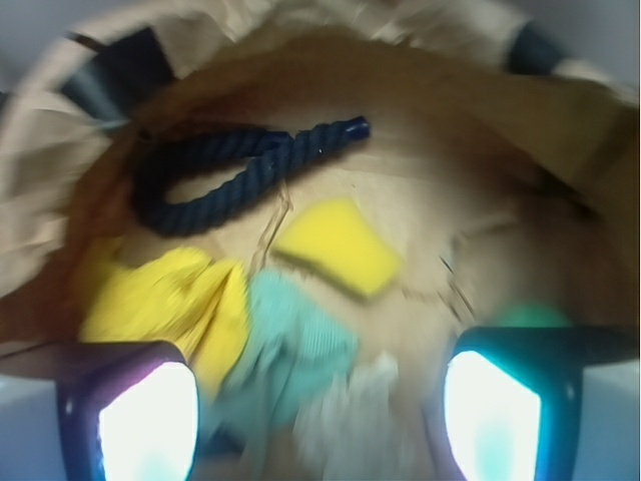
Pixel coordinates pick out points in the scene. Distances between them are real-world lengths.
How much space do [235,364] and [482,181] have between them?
0.546 ft

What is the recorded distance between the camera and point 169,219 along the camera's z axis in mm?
181

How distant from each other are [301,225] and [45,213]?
10.7cm

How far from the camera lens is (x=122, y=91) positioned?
0.11 meters

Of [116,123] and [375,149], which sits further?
[375,149]

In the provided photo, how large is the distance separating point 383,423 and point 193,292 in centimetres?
10.9

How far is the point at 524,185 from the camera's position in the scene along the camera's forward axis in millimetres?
185

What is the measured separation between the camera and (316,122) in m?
0.19

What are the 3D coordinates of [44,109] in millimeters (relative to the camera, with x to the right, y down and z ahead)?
(-84, -44, 99)

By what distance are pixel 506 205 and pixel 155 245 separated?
201 millimetres

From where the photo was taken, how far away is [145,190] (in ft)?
0.60

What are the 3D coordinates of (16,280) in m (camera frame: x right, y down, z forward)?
(-0.096, 0.012, 0.102)

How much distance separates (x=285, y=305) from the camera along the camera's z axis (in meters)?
0.16

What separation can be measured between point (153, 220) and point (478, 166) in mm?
188

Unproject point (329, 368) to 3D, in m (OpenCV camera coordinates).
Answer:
(0.012, 0.060, 0.160)

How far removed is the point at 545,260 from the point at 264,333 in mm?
155

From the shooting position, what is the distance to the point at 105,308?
0.477ft

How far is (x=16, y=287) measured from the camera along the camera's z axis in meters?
0.10

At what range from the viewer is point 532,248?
0.18 meters

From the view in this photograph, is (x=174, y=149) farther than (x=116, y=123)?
Yes

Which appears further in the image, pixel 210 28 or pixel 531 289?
pixel 531 289
